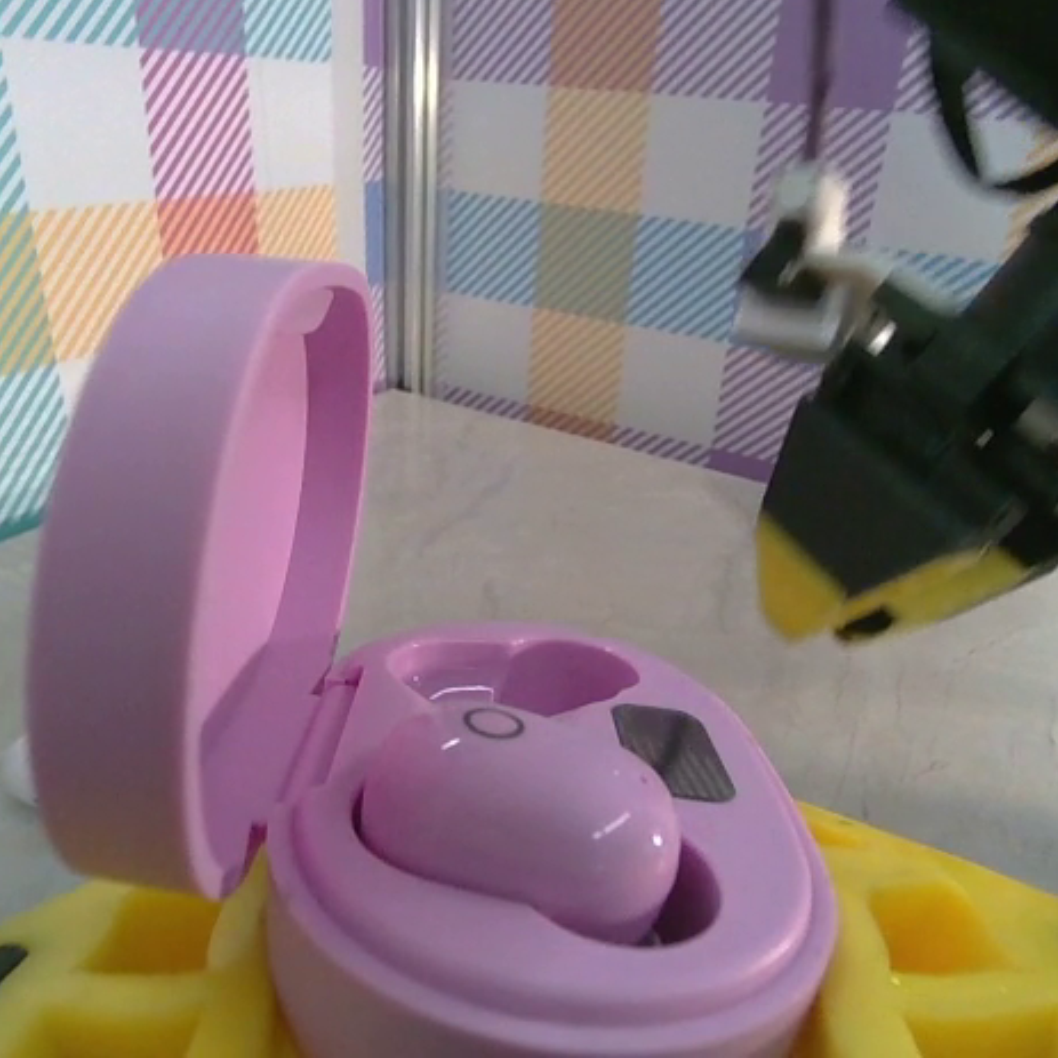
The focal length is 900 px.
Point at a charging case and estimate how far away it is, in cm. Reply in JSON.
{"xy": [213, 355], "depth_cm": 5.0}
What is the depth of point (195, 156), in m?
0.59
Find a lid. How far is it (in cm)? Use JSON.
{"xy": [209, 487], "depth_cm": 4.7}
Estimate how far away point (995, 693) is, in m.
0.43
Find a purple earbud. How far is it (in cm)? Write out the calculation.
Location: (497, 800)
Edges: (374, 758), (678, 865)
Size in the image = √((678 − 374)² + (865 − 758)²) = 322 px
True size ≈ 2.2 cm
Distance = focal length × true size ÷ size in the image = 900 × 2.2 ÷ 322 = 6.1 cm
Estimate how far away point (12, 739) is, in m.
0.35
